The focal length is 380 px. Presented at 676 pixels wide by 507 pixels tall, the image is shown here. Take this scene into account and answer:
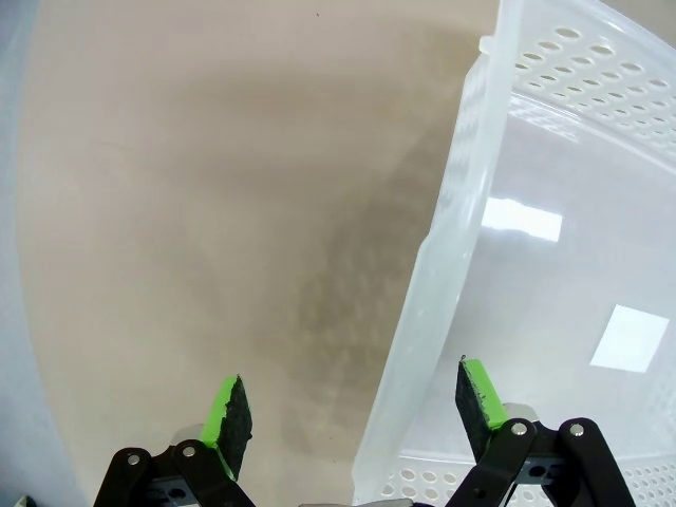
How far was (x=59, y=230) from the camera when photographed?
0.527 feet

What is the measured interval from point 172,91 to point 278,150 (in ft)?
0.178

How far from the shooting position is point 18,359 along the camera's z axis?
0.602 ft

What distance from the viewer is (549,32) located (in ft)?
0.267

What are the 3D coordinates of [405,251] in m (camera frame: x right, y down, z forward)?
(0.032, -0.004, 0.162)

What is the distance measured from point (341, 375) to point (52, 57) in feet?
0.714

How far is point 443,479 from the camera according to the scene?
188 millimetres

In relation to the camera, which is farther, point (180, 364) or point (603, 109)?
point (180, 364)

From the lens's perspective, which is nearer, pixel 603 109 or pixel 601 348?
pixel 603 109

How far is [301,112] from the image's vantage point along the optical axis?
146mm

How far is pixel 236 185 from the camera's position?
0.507 feet

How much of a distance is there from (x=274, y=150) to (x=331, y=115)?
0.027 metres

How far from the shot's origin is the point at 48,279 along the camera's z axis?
0.168 m

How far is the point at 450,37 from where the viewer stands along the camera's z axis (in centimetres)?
13.6

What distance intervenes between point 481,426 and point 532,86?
13.0 centimetres

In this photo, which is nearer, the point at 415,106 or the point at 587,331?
the point at 415,106

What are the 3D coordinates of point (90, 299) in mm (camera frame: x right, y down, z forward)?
(-123, 19, 170)

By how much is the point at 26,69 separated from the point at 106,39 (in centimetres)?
5.6

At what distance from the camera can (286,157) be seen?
151 mm

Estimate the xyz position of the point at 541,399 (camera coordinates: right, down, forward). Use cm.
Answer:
(11.9, 7.7, 18.3)
